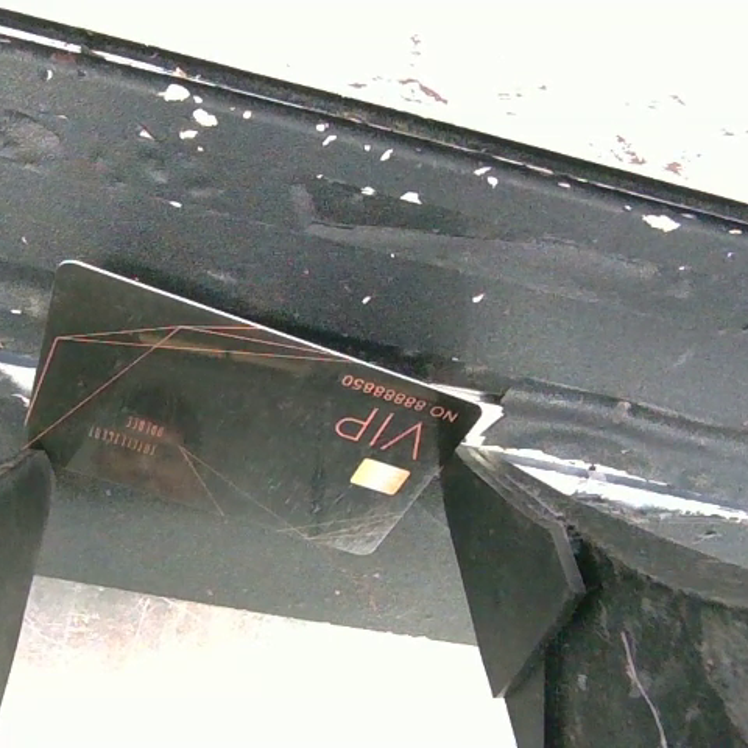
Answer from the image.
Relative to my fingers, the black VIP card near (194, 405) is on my left.
